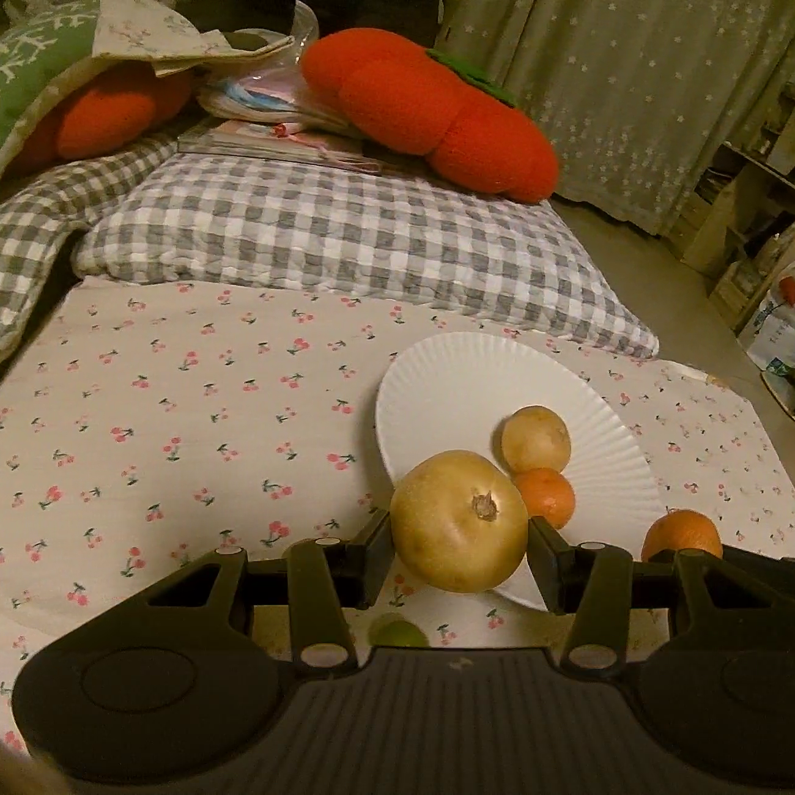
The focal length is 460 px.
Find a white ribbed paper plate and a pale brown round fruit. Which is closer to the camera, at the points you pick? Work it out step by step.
White ribbed paper plate: pixel (447, 390), depth ≈ 30.1 cm
Pale brown round fruit: pixel (458, 512), depth ≈ 13.5 cm
Compare the depths: 13.5 < 30.1
Closer to the camera: pale brown round fruit
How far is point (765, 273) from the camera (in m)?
1.46
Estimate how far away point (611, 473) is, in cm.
32.3
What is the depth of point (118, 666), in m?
0.05
